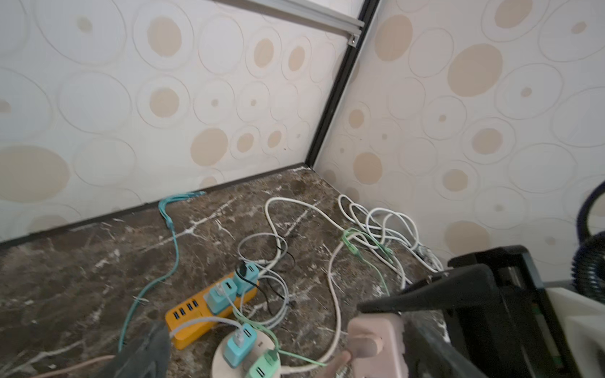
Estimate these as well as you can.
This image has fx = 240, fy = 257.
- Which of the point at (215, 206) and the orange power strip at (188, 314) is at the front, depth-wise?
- the orange power strip at (188, 314)
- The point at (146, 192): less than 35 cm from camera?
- no
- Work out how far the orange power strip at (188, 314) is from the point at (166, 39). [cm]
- 43.9 cm
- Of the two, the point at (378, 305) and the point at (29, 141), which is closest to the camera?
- the point at (378, 305)
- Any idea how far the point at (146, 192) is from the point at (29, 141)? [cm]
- 21.9 cm
